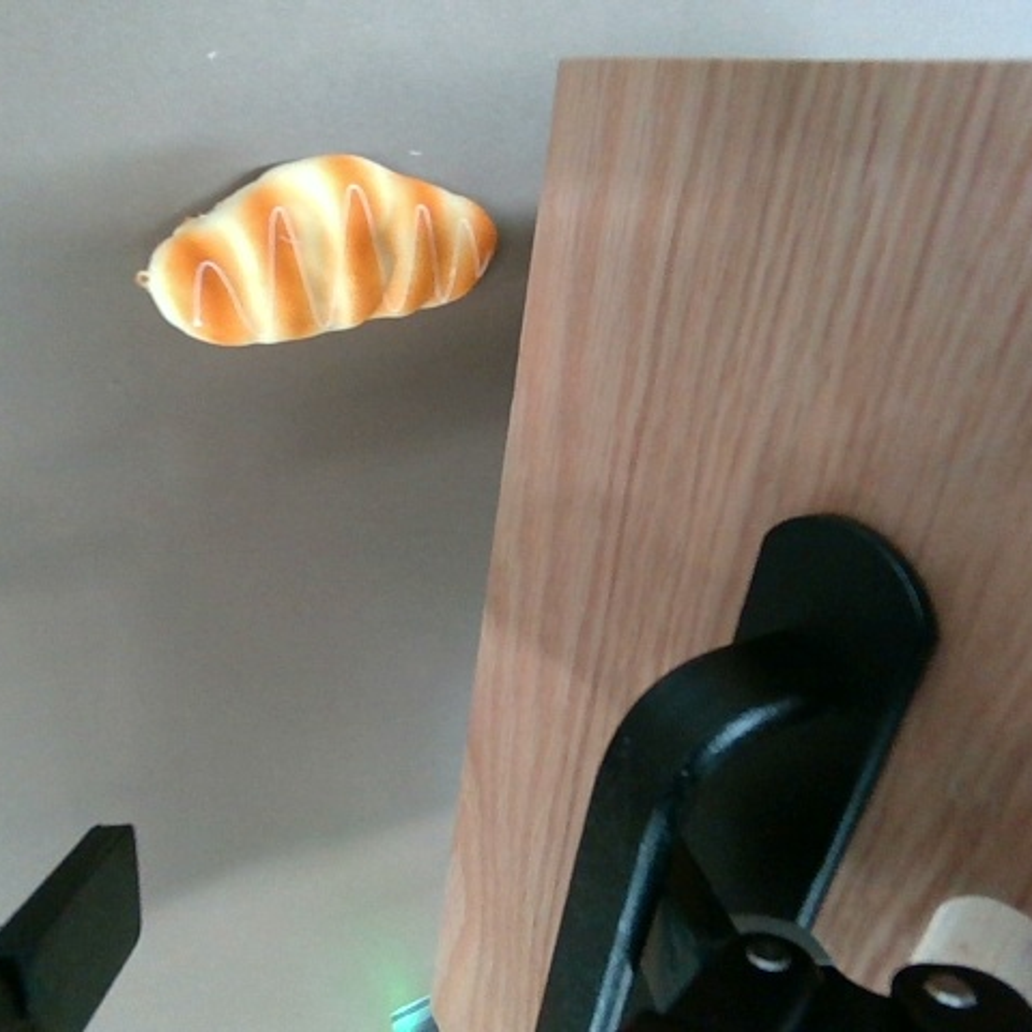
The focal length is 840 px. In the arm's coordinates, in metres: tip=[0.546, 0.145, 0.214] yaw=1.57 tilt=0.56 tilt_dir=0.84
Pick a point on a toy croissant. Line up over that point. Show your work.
Toy croissant: pixel (314, 246)
Spot straight below the gripper: (174, 414)
Gap right in the image ≈ 0.053 m
Gap up in the image ≈ 0.066 m
Image right, in the arm's axes = (cos(yaw), sin(yaw)) = (cos(1.57), sin(1.57)) = (0.001, 1.000)
Image up, in the arm's axes = (-sin(yaw), cos(yaw)) = (-1.000, 0.001)
Move = gap right × image right + gap up × image up = 0.053 × (0.001, 1.000) + 0.066 × (-1.000, 0.001) = (-0.066, 0.053) m
New position = tip + move = (0.546, 0.145) + (-0.066, 0.053) = (0.480, 0.198) m
Distance to move = √((-0.066)² + 0.053²) = 0.085 m
Lined up before the move (within 0.02 m)? 0.085 ≥ 0.02, so no
